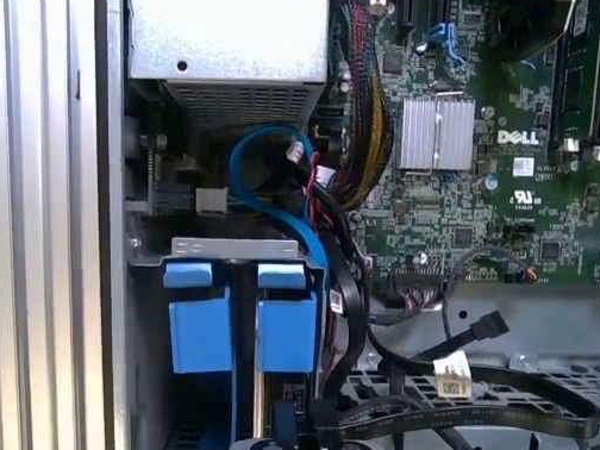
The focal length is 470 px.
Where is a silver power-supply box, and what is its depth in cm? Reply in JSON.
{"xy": [229, 36], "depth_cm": 14.6}
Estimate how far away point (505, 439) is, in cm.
23.5
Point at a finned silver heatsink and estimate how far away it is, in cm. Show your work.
Position in the image: (435, 132)
Edge pixels: (437, 95), (437, 169)
Size in pixels = 169 - 95 = 74 px
True size ≈ 4.4 cm
Depth = focal length × true size / size in pixels = 470 × 4.4 / 74 = 27.9 cm
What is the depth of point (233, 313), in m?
0.17
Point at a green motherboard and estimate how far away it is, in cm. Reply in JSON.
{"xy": [501, 174], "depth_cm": 29.4}
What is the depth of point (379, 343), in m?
0.28
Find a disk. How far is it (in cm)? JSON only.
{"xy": [287, 322], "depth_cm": 16.7}
